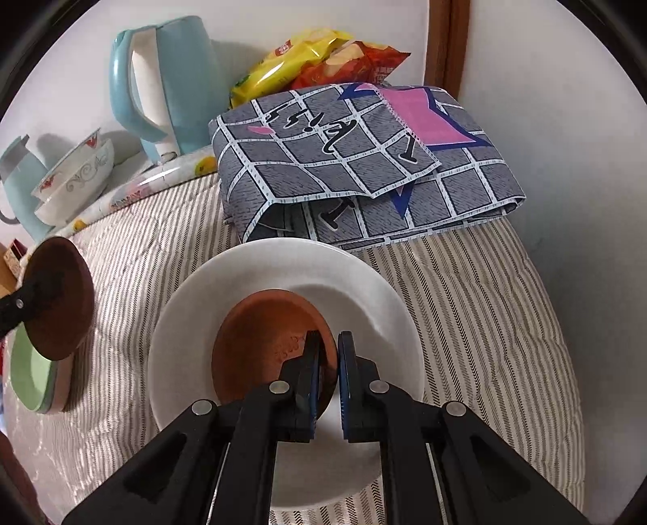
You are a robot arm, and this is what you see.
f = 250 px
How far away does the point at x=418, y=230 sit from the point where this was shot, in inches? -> Around 7.5 in.
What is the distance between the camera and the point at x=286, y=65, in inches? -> Around 9.0 in.
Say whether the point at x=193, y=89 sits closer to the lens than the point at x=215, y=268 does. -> Nope.
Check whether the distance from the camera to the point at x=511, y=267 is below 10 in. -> Yep.
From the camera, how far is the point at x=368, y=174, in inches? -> Around 7.2 in.
